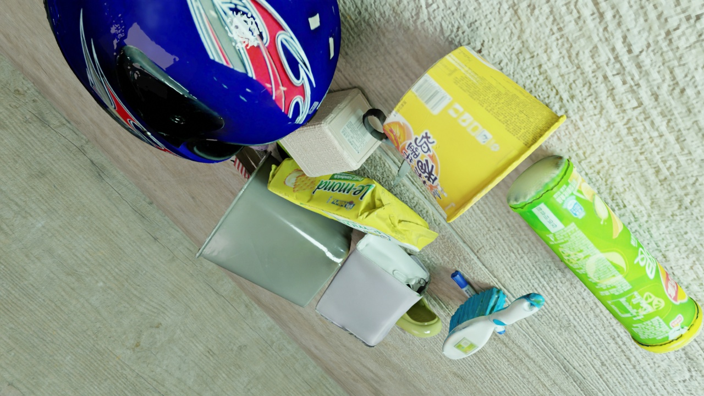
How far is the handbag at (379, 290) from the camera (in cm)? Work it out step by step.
Endpoints: (401, 246), (345, 330)
Actual size ≈ 18.6 cm
Size in the image = √((401 − 345)² + (330 − 246)²) = 101 px
Focal length ≈ 500 px
Distance = focal length × actual size / size in the image = 500 × 18.6 / 101 = 92.1 cm
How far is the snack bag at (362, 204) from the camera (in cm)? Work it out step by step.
Endpoints: (272, 166), (438, 235)
Actual size ≈ 27.4 cm
Size in the image = √((438 − 272)² + (235 − 166)²) = 180 px
Distance = focal length × actual size / size in the image = 500 × 27.4 / 180 = 76.1 cm
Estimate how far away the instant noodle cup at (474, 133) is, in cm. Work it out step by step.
Endpoints: (448, 221), (565, 116)
Actual size ≈ 14.5 cm
Size in the image = √((565 − 448)² + (221 − 116)²) = 157 px
Distance = focal length × actual size / size in the image = 500 × 14.5 / 157 = 46.2 cm
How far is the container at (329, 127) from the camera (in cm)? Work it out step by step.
Endpoints: (303, 171), (371, 105)
Actual size ≈ 12.7 cm
Size in the image = √((371 − 303)² + (171 − 105)²) = 95 px
Distance = focal length × actual size / size in the image = 500 × 12.7 / 95 = 66.8 cm
